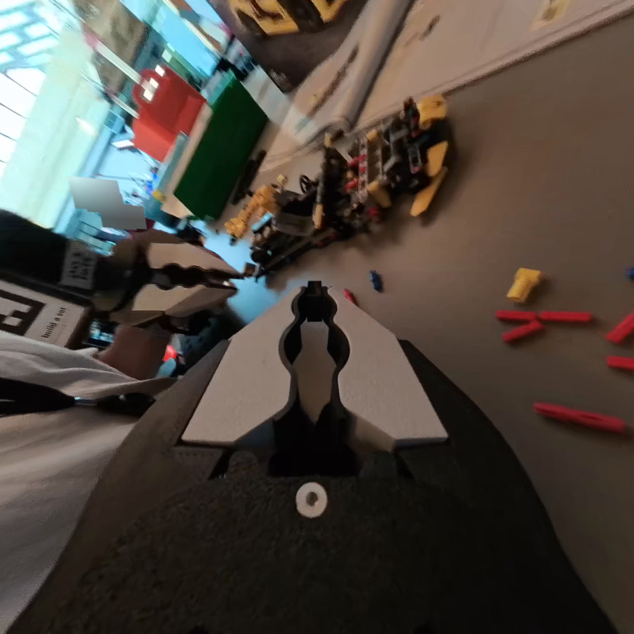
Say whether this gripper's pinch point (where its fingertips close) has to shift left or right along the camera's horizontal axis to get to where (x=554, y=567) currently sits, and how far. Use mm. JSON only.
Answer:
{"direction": "right", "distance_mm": 41}

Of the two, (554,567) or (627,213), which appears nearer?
(554,567)

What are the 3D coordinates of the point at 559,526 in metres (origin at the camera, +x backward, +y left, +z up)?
(-0.095, -0.086, -0.075)

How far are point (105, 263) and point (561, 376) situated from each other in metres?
0.352

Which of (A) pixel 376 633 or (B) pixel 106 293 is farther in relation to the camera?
(B) pixel 106 293

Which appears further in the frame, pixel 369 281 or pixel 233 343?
pixel 369 281

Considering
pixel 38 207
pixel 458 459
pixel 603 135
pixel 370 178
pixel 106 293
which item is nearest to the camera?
pixel 458 459

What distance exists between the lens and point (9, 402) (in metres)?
0.217

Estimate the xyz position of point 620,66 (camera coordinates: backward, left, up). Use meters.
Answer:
(-0.134, -0.153, 0.126)

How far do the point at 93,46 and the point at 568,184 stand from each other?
7147 mm

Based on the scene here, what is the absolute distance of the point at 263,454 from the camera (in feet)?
0.233

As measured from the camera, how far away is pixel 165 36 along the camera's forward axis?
433.3 centimetres

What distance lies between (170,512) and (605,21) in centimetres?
28.8

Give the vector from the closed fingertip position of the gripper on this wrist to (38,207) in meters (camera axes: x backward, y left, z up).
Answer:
(-4.315, 4.682, 1.818)

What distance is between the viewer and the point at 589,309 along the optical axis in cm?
11.0

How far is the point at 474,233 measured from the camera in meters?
0.158

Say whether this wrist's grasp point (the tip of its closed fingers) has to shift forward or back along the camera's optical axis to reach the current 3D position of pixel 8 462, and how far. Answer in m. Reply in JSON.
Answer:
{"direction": "forward", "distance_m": 0.031}

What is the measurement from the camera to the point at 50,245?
216mm

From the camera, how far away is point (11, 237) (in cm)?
19.0

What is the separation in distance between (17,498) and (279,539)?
22.8 centimetres

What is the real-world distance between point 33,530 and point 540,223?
1.094ft

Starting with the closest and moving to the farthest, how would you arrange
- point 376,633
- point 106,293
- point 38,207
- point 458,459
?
1. point 376,633
2. point 458,459
3. point 106,293
4. point 38,207

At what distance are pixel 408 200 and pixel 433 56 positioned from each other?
6.14 inches

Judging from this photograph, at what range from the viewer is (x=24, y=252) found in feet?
0.652

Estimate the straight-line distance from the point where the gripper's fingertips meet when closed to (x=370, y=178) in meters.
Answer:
0.121

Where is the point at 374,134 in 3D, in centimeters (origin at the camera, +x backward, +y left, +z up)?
(-22.6, -4.9, 15.5)

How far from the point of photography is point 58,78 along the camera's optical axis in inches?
169.18
